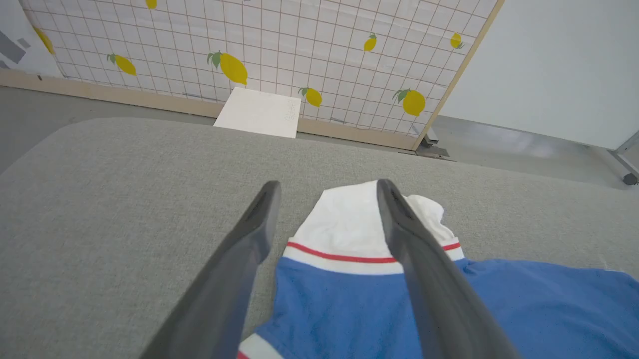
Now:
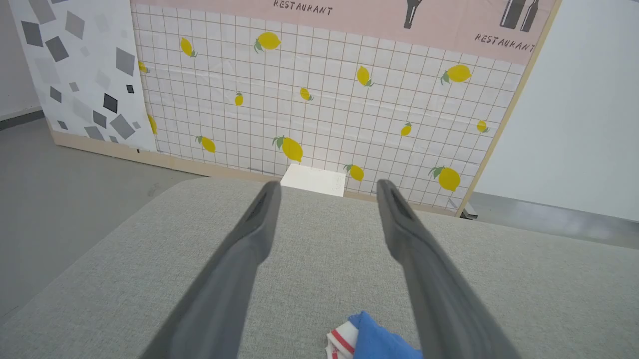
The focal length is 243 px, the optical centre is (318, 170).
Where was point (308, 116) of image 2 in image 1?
[247, 23]
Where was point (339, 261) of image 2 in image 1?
hidden
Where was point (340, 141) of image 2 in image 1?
[291, 58]
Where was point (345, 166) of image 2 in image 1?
[300, 90]
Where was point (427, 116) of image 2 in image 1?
[395, 26]
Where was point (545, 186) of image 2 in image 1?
[507, 109]
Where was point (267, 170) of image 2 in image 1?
[207, 96]
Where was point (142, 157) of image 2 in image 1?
[47, 86]
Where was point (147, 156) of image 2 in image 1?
[53, 84]
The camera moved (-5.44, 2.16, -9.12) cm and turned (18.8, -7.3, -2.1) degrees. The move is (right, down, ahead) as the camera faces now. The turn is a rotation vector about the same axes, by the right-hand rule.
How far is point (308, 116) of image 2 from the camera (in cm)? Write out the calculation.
In image 1: (247, 23)
Lens distortion: small
With the camera's turn undone = (247, 23) rotated by (-18.8, 7.3, 2.1) degrees = (290, 117)
Disparity in x = 290 − 308 = -18 px
Pixels from centre = 290 − 318 = -28 px
Depth = (focal length × move right − pixels from centre × move ahead) / disparity = (243 × (-5.44) − (-28) × (-9.12)) / (-18) = (-1321.92 − 255.36) / (-18) = -1577.28 / (-18) = 87.6 cm
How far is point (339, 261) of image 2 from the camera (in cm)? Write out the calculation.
In image 1: hidden, so can't triangulate
Estimated depth ≈ 28.9 cm
